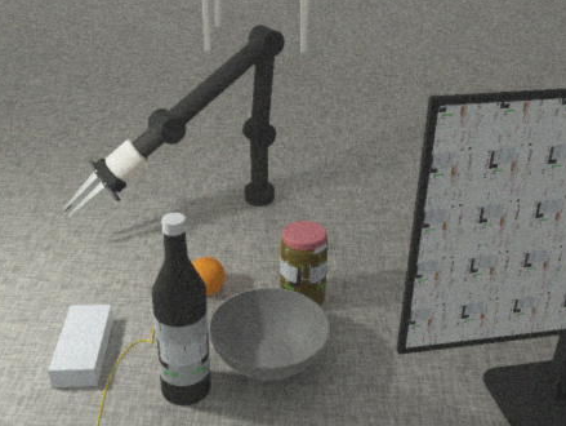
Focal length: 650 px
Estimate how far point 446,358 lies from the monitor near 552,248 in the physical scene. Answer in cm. 32.4 cm
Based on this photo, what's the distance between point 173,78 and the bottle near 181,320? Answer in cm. 150.8 cm
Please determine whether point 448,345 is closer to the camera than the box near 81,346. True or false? true
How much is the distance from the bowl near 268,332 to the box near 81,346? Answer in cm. 30.3 cm
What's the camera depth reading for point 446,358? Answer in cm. 106.6 cm
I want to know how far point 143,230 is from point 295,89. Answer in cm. 95.5 cm
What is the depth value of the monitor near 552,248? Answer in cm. 81.4 cm
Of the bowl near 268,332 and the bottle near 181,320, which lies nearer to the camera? the bottle
